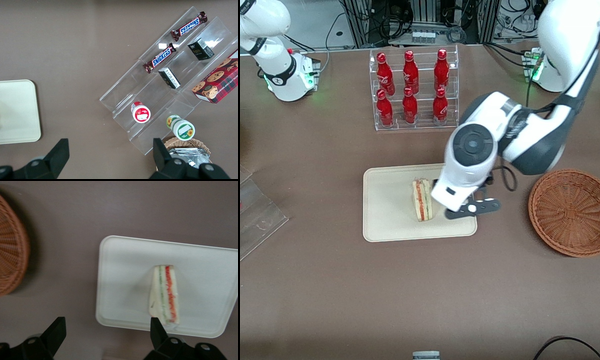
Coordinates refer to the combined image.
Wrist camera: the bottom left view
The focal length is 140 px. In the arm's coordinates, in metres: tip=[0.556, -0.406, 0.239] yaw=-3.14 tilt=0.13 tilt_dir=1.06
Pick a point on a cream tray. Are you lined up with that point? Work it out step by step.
Cream tray: at (126, 278)
Where the gripper would land: (120, 268)
Offset right in the image: about 0.018 m
Offset up in the image: about -0.028 m
Image right, in the arm's axes = (cos(yaw), sin(yaw)) = (cos(-3.14), sin(-3.14)) = (-1.000, -0.002)
Image up, in the arm's axes = (-sin(yaw), cos(yaw)) = (0.002, -1.000)
Move = offset right * image right + offset up * image up = 0.018 * (-1.000, -0.002) + (-0.028) * (0.002, -1.000) = (-0.018, 0.028) m
Goal = tip + move = (0.556, -0.406) + (-0.018, 0.028) = (0.538, -0.378) m
Length of the move = sqrt((-0.018)^2 + 0.028^2) = 0.033 m
Lined up (within 0.02 m)? 0.033 >= 0.02, so no
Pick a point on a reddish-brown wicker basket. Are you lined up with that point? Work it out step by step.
Reddish-brown wicker basket: at (11, 267)
Where the gripper would land: (120, 268)
Offset right in the image: about -0.295 m
Offset up in the image: about 0.004 m
Image right, in the arm's axes = (cos(yaw), sin(yaw)) = (cos(-3.14), sin(-3.14)) = (-1.000, -0.002)
Image up, in the arm's axes = (-sin(yaw), cos(yaw)) = (0.002, -1.000)
Move = offset right * image right + offset up * image up = -0.295 * (-1.000, -0.002) + 0.004 * (0.002, -1.000) = (0.295, -0.003) m
Goal = tip + move = (0.556, -0.406) + (0.295, -0.003) = (0.851, -0.409) m
Length of the move = sqrt(0.295^2 + (-0.003)^2) = 0.295 m
Lined up (within 0.02 m)? 0.295 >= 0.02, so no
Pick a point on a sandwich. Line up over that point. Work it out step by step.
Sandwich: at (165, 294)
Where the gripper would land: (120, 268)
Offset right in the image: about 0.109 m
Offset up in the image: about -0.047 m
Image right, in the arm's axes = (cos(yaw), sin(yaw)) = (cos(-3.14), sin(-3.14)) = (-1.000, -0.002)
Image up, in the arm's axes = (-sin(yaw), cos(yaw)) = (0.002, -1.000)
Move = offset right * image right + offset up * image up = 0.109 * (-1.000, -0.002) + (-0.047) * (0.002, -1.000) = (-0.109, 0.047) m
Goal = tip + move = (0.556, -0.406) + (-0.109, 0.047) = (0.447, -0.359) m
Length of the move = sqrt((-0.109)^2 + 0.047^2) = 0.119 m
Lined up to begin with (within 0.02 m)? 0.119 >= 0.02, so no
